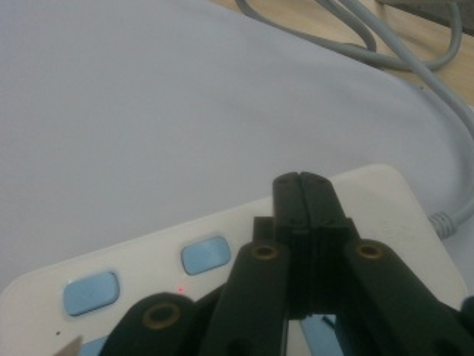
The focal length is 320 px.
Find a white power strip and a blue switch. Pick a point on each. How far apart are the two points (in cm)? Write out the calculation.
White power strip: pixel (36, 325), depth ≈ 11.0 cm
Blue switch: pixel (91, 292), depth ≈ 11.4 cm
Offset in the image plane ≈ 1.9 cm
Depth offset = 11.4 - 11.0 = 0.4 cm
Straight-line distance = √(offset in the image plane² + depth offset²) = √(1.9² + 0.4²) = 1.9 cm
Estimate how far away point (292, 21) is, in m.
0.257
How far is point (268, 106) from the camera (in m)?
0.195
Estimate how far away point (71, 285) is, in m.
0.115
